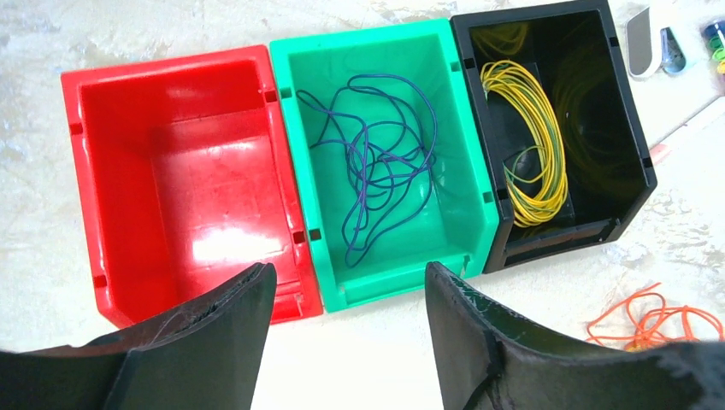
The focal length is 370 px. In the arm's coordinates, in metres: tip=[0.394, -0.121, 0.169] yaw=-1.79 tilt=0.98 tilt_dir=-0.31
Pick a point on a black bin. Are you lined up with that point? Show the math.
Black bin: pixel (633, 128)
Spot straight below the gripper: (337, 267)
Error right in the image: about 0.204 m
Error up in the image: about 0.096 m
Image right, in the arm's axes = (cos(yaw), sin(yaw)) = (cos(-1.79), sin(-1.79)) = (-0.217, -0.976)
Image up, in the arm's axes = (-sin(yaw), cos(yaw)) = (0.976, -0.217)
Move = error right * image right + error up * image up = 0.204 * (-0.217, -0.976) + 0.096 * (0.976, -0.217) = (0.049, -0.220) m
Goal = tip + move = (0.394, -0.121) + (0.049, -0.220) = (0.443, -0.341) m
Length of the move = sqrt(0.049^2 + (-0.220)^2) = 0.225 m
Lined up (within 0.02 m)? 0.225 >= 0.02, so no
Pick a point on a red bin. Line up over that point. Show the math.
Red bin: pixel (171, 171)
Spot straight below the gripper: (337, 267)
Error right in the image: about -0.127 m
Error up in the image: about 0.073 m
Image right, in the arm's axes = (cos(yaw), sin(yaw)) = (cos(-1.79), sin(-1.79)) = (-0.217, -0.976)
Image up, in the arm's axes = (-sin(yaw), cos(yaw)) = (0.976, -0.217)
Move = error right * image right + error up * image up = -0.127 * (-0.217, -0.976) + 0.073 * (0.976, -0.217) = (0.099, 0.108) m
Goal = tip + move = (0.394, -0.121) + (0.099, 0.108) = (0.493, -0.013) m
Length of the move = sqrt(0.099^2 + 0.108^2) = 0.147 m
Lined up to begin with (within 0.02 m)? 0.147 >= 0.02, so no
